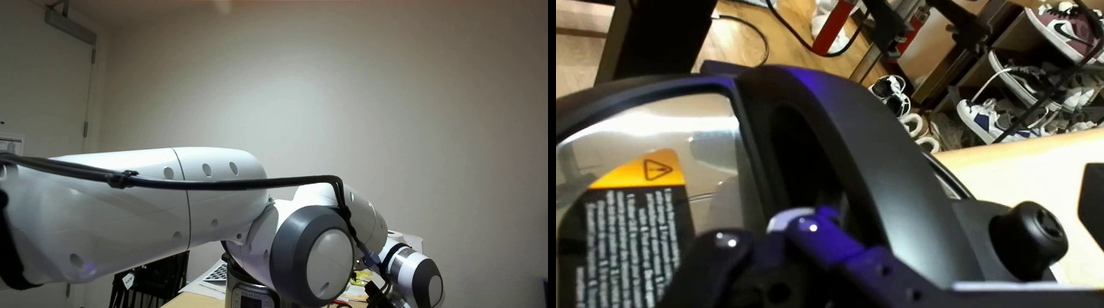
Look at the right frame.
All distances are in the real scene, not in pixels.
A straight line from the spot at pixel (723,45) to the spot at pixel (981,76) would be 87.3 cm long.
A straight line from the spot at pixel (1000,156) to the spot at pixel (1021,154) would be 3.5 cm long.
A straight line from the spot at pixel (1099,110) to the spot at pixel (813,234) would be 209.0 cm long.
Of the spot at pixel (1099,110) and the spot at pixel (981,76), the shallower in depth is the spot at pixel (981,76).
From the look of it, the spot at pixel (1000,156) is 38.8 cm from the camera.
